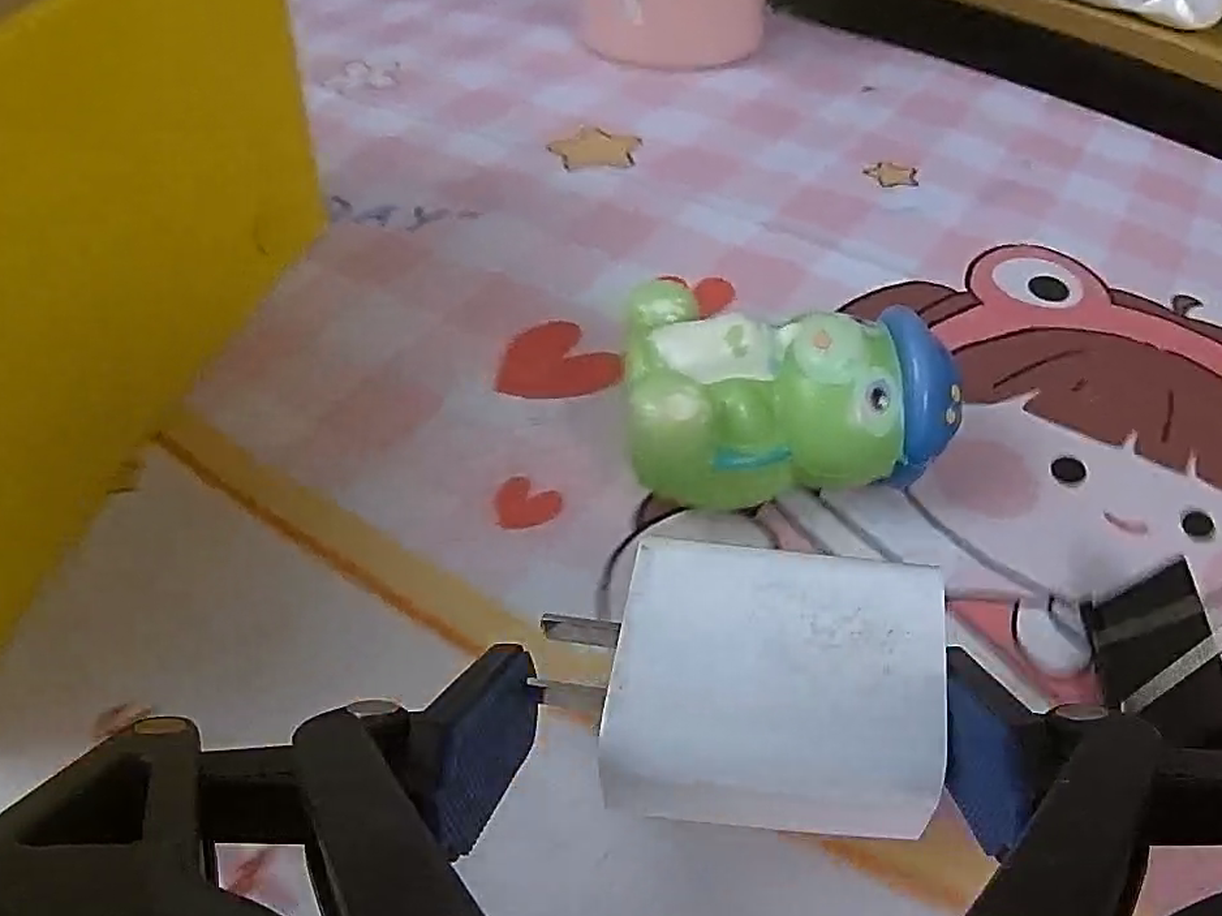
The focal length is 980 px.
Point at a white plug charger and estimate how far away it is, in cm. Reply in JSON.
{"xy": [778, 702], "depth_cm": 12.4}
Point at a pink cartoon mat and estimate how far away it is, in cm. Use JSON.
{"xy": [1018, 194], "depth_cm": 34.2}
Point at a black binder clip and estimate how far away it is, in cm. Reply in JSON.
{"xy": [1162, 643], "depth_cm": 18.2}
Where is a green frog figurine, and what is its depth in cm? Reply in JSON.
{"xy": [778, 417], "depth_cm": 20.1}
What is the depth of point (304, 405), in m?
0.24
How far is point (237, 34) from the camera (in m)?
0.23
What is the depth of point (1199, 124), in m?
0.40
